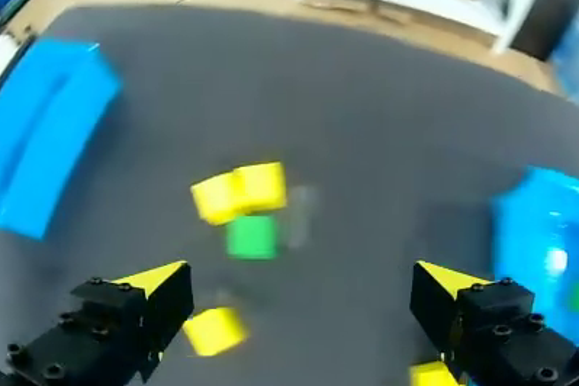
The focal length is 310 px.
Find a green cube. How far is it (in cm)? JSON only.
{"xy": [253, 237], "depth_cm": 22.0}
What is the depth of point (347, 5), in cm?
140.3
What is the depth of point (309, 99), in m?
0.308
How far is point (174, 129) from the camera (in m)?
0.294
